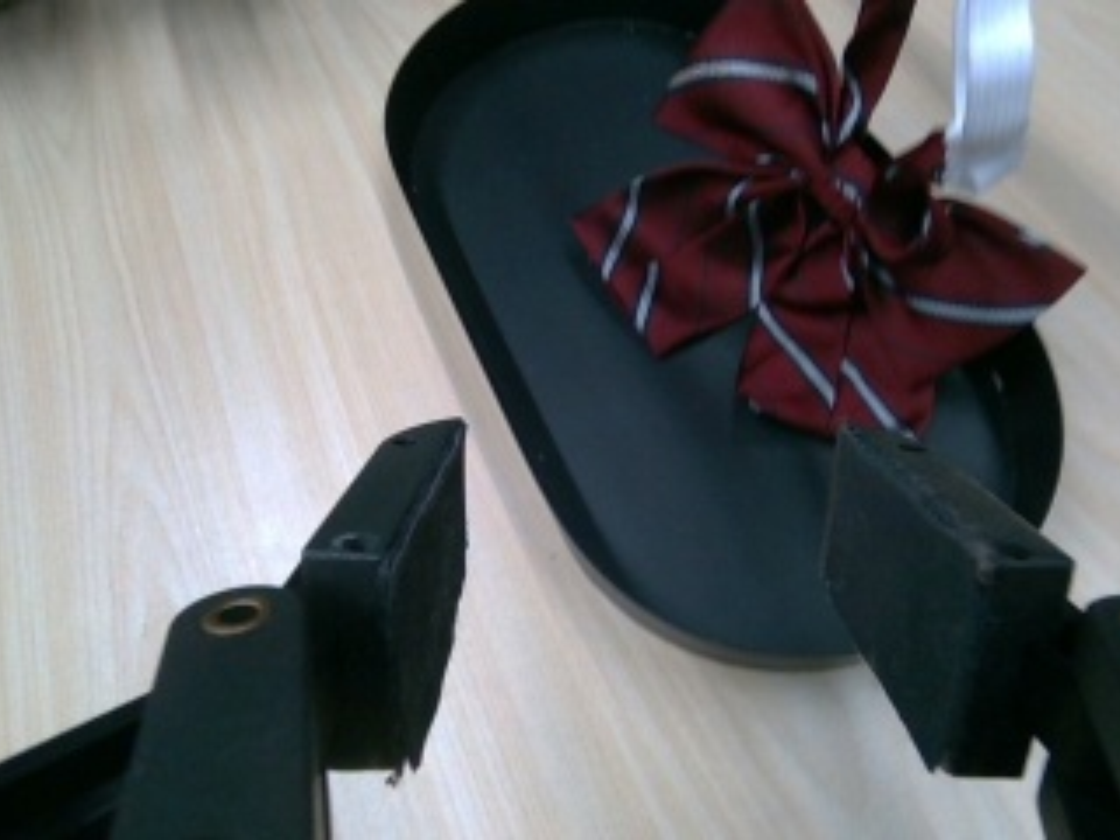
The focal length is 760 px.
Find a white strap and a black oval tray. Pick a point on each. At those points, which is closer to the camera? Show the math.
White strap: at (978, 148), depth ≈ 14.5 cm
Black oval tray: at (684, 484), depth ≈ 24.5 cm
Compare the depths: 14.5 < 24.5
Closer to the camera: white strap
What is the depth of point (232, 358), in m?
0.285
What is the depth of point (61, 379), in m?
0.288
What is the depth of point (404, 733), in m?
0.074
